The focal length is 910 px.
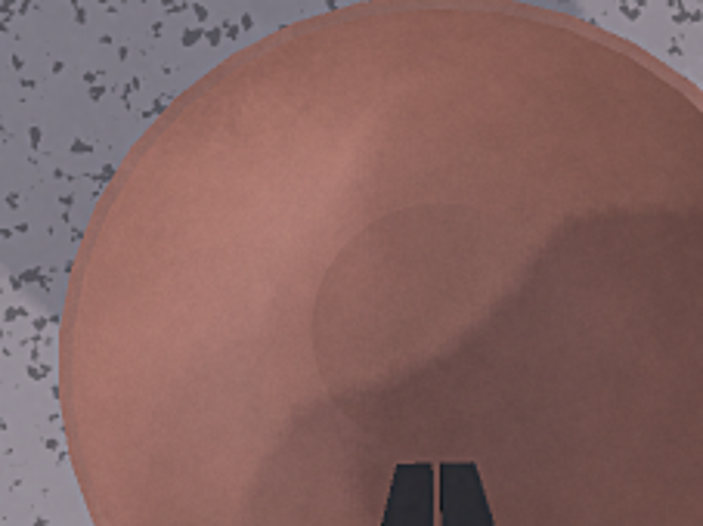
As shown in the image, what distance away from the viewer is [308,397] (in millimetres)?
254

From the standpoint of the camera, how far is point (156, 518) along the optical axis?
22.6cm

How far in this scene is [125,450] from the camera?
0.733 feet

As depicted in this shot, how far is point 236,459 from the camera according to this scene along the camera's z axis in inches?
9.64

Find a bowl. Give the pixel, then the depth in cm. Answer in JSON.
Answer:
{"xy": [444, 317], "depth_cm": 24.7}

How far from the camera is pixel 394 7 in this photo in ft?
0.62

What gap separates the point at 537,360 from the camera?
0.811 feet

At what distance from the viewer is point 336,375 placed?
253 mm
